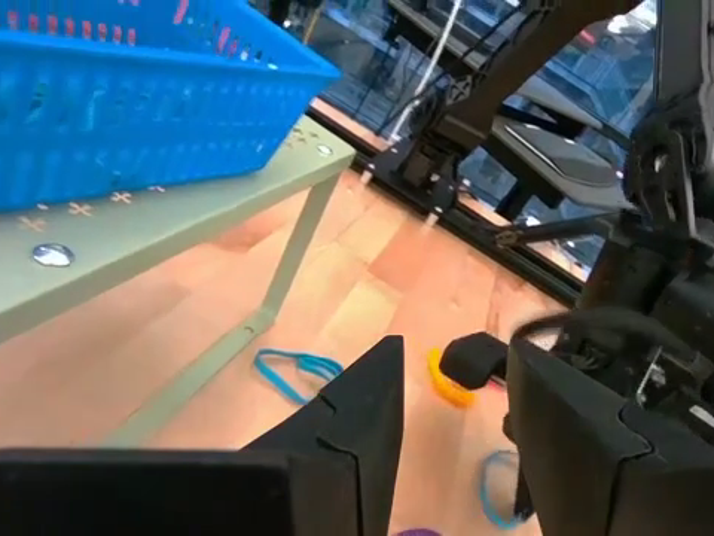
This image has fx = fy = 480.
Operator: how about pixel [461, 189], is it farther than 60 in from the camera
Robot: nope
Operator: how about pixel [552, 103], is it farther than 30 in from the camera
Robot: yep
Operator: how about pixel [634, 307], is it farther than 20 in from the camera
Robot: nope
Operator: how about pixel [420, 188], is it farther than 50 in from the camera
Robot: nope
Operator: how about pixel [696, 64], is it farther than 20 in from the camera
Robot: nope
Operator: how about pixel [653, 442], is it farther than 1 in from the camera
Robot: yep
